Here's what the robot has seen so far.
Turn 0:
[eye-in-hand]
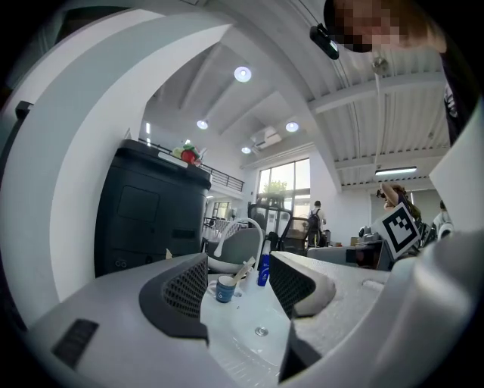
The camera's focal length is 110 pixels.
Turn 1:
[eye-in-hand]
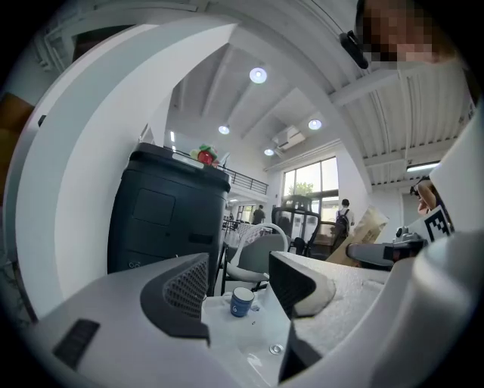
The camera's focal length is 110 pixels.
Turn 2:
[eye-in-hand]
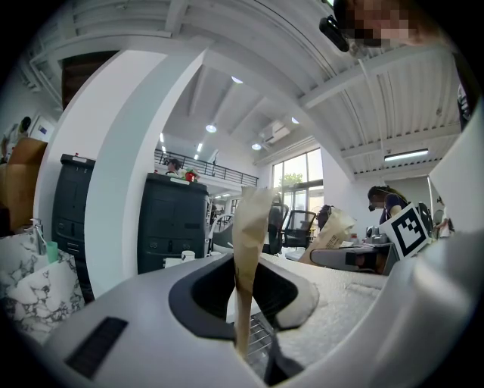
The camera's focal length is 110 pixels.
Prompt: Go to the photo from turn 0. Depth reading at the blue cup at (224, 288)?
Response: 0.35 m

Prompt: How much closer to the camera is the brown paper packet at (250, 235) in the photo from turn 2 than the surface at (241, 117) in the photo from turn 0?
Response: 4.67 m

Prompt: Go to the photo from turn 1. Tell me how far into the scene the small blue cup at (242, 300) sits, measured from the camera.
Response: 0.29 m

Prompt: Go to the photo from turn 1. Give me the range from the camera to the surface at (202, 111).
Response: 4.83 m

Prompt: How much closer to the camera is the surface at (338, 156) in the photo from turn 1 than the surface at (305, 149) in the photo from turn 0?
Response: 0.97 m

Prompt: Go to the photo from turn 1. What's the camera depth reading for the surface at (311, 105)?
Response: 3.47 m

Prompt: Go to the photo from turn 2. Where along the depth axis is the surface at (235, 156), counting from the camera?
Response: 6.82 m

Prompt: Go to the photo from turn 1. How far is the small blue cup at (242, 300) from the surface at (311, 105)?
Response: 5.76 m

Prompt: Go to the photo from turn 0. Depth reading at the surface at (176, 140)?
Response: 4.97 m

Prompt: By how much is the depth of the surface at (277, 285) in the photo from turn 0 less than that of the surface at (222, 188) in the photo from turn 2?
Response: 6.44 m

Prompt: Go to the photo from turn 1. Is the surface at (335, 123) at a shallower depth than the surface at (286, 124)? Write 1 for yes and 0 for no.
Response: 1

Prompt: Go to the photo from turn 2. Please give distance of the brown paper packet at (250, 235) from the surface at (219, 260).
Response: 0.04 m

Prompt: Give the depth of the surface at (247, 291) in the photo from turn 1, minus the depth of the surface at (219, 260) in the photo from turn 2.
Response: 0.25 m

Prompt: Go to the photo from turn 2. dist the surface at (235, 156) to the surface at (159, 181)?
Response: 6.55 m

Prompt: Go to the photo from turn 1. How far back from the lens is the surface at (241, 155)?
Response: 6.40 m

